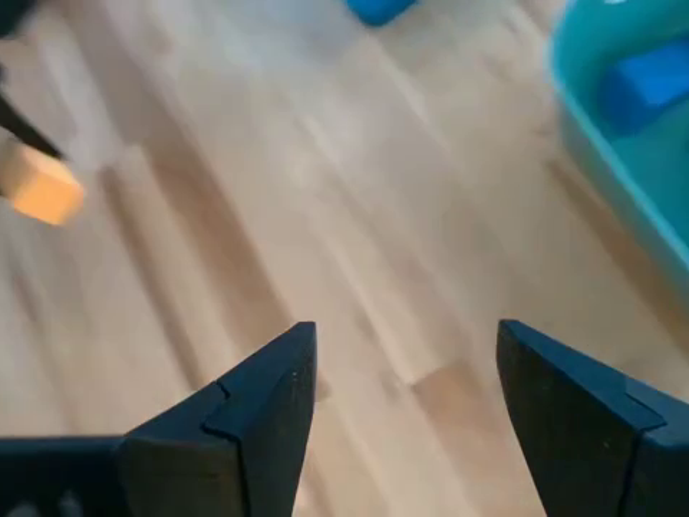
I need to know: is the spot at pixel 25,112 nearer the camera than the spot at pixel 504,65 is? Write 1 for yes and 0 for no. 0
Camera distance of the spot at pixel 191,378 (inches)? The depth of the spot at pixel 191,378 is 12.3 in.
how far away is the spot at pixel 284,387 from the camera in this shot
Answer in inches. Looking through the camera, the spot at pixel 284,387 is about 3.1 in away.
